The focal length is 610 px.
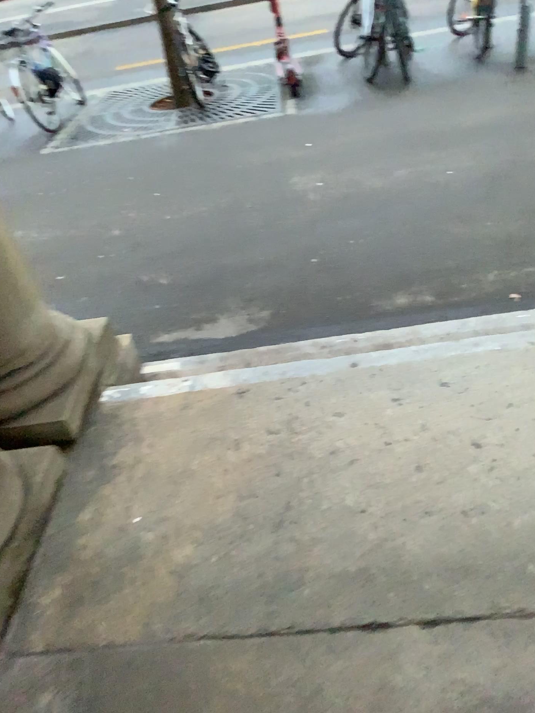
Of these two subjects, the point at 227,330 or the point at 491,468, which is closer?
the point at 491,468

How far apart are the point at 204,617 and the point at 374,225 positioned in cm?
240

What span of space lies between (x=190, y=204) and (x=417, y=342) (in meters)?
2.25

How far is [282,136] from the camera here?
476 centimetres

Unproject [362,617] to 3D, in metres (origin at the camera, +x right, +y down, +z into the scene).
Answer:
(0.20, 0.56, 1.31)

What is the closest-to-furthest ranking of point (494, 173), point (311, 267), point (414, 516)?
point (414, 516), point (311, 267), point (494, 173)

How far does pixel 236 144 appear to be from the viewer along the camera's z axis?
15.7 feet

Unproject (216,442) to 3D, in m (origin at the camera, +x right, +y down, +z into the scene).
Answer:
(-0.15, 0.26, 1.82)

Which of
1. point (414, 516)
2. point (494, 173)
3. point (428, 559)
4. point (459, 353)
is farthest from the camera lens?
point (494, 173)

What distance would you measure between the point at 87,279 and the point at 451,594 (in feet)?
8.41

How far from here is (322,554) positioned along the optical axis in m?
1.44

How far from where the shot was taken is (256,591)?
1.40 m

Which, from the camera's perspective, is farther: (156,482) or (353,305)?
(353,305)

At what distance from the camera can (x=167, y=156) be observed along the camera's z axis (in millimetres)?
4849

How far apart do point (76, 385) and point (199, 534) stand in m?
0.78

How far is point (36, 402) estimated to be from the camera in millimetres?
1908

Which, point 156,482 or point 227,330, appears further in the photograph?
point 227,330

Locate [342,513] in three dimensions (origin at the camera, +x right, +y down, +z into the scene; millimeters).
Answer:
(189, 396, 1528)

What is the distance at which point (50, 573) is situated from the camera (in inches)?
60.6

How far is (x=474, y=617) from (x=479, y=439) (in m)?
0.51

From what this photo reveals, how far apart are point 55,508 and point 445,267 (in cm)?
195

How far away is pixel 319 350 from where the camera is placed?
89.3 inches

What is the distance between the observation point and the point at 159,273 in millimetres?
3190
